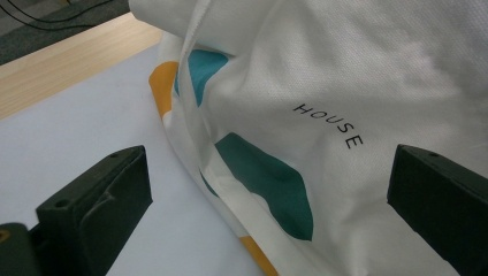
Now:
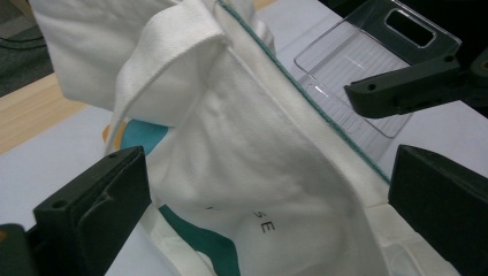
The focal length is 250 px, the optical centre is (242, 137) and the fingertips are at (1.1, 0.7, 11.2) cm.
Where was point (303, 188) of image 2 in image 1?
[432, 60]
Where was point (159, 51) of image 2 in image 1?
out of view
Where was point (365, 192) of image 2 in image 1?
out of view
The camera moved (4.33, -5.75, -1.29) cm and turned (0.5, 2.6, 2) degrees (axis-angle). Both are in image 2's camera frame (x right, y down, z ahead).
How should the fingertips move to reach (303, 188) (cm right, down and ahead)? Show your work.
Same point in image 1: (432, 60)
Lens distortion: small
With the camera's turn undone = (432, 60) rotated by (-0.5, -2.6, -2) degrees = (412, 59)
Parallax in y = 59 - 188 = -129 px
Pixels from centre = 59 - 137 = -78 px
Depth = (focal length * move down - pixels from centre * move ahead) / parallax = (250 * (-5.75) - (-78) * (-1.29)) / (-129) = (-1437.5 - 100.62) / (-129) = -1538.12 / (-129) = 11.9 cm
Right of the camera = (x - centre x) * depth / focal length = (303 - 242) * 11.9 / 250 = 2.9 cm
Down from the camera = (y - centre y) * depth / focal length = (188 - 137) * 11.9 / 250 = 2.4 cm
Offset = (right, down, depth) - fingertips = (2.9, 2.4, 11.9) - (1.1, 0.7, 11.2) = (1.8, 1.7, 0.7) cm
Between the fingers? no
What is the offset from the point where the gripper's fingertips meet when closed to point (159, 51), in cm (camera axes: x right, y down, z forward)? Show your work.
Same point in image 1: out of view, so can't triangulate
Depth: about 10.1 cm
Right of the camera = (x - centre x) * depth / focal length = (159 - 242) * 10.1 / 250 = -3.4 cm
Down from the camera = (y - centre y) * depth / focal length = (51 - 137) * 10.1 / 250 = -3.5 cm
Offset = (right, down, depth) - fingertips = (-3.4, -3.5, 10.1) - (1.1, 0.7, 11.2) = (-4.5, -4.2, -1.1) cm
Between the fingers? no
